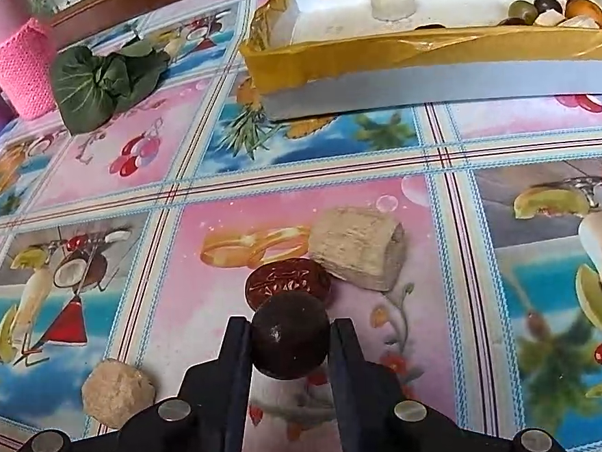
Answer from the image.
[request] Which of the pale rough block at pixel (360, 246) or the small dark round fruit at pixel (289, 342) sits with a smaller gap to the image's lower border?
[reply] the small dark round fruit
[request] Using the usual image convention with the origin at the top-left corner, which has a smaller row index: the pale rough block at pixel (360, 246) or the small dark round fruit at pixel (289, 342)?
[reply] the pale rough block
